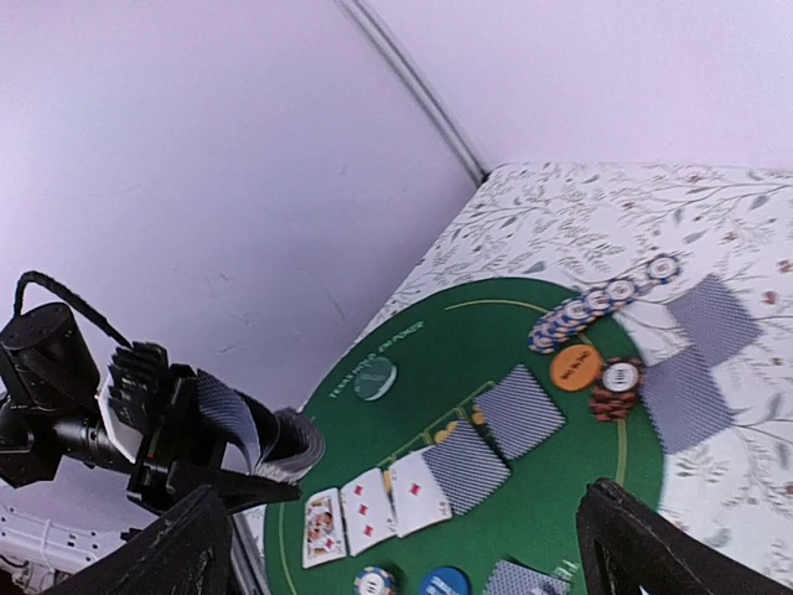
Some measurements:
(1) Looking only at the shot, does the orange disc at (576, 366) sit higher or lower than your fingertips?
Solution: The orange disc at (576, 366) is higher in the shot.
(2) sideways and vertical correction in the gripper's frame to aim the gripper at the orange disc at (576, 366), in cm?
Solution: Shift 16.5 centimetres to the right and 12.8 centimetres down.
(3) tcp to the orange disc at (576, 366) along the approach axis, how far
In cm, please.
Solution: Still 23.9 centimetres.
